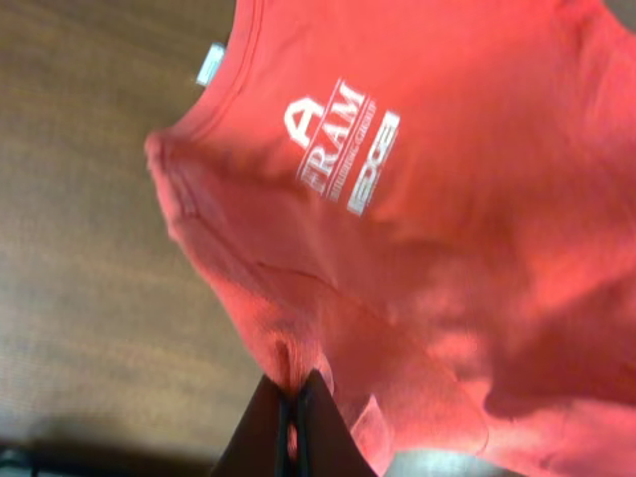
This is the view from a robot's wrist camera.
Which is the far one, the surface at (424,111) or the surface at (121,402)?
=> The surface at (424,111).
If I'm looking through this camera, how far away is the surface at (626,115)? No need to be exact.
=> About 46 centimeters.
how far is it the surface at (253,369) to the surface at (624,77)
No need to be exact.
=> About 48 centimeters.
Determine whether the surface at (114,129) or the surface at (624,77) is closer to the camera.
=> The surface at (114,129).
So how far away from us is the surface at (508,176) in this picture? No need to be exact.
=> About 42 centimeters.
Give me the direct distance from the surface at (424,111) to the surface at (121,402). No need to be exact.
=> About 36 centimeters.
Camera distance of the surface at (253,369)? No need to be exact.
=> About 35 centimeters.
